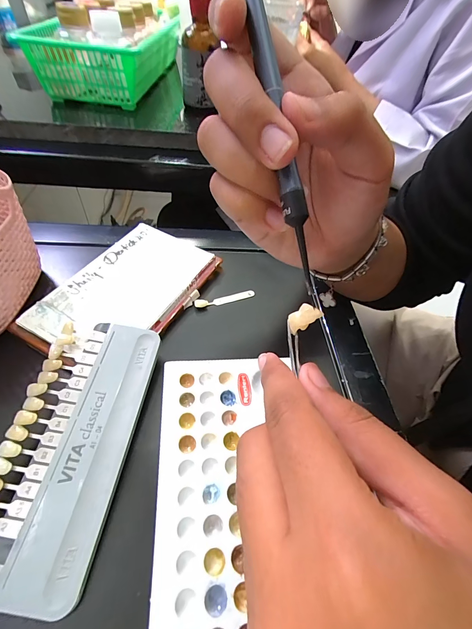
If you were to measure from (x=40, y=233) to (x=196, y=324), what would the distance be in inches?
7.55

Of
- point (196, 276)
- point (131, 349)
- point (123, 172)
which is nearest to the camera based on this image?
point (131, 349)

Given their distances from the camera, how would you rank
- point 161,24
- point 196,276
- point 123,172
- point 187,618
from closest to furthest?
point 187,618
point 196,276
point 123,172
point 161,24

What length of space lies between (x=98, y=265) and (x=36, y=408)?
4.88 inches

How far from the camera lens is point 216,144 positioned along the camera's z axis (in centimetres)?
11.2

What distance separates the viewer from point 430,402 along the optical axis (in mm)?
344

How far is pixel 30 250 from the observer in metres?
0.227

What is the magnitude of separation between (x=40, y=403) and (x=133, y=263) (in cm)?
13.2

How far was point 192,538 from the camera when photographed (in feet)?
0.490

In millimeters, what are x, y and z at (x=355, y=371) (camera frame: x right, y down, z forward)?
(91, 43, 227)

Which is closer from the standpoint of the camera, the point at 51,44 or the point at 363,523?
the point at 363,523

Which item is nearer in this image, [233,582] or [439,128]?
[233,582]

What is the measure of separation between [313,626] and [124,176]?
1.147 ft

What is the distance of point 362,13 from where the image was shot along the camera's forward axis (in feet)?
1.746

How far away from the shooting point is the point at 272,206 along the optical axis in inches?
4.66

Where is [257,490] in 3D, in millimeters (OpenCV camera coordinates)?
(6, 48, 82)

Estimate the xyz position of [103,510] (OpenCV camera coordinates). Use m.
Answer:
(-0.068, 0.101, 0.153)

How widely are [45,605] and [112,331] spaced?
139 millimetres

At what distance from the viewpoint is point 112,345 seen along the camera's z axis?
0.659 ft

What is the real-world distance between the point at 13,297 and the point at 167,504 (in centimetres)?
17.9

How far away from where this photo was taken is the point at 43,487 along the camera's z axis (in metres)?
0.156

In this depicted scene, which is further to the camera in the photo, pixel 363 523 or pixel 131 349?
pixel 131 349

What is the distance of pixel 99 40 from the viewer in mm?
306
